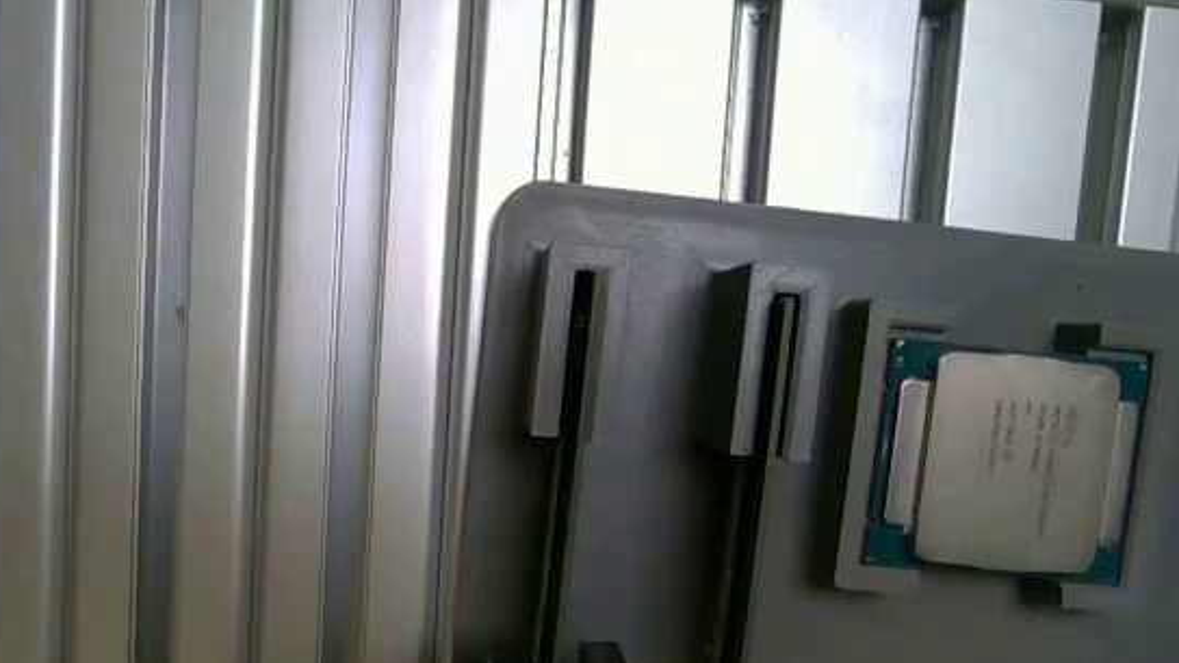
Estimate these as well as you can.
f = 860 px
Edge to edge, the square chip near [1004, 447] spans 0.052 m.
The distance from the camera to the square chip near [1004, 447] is 0.164 m.
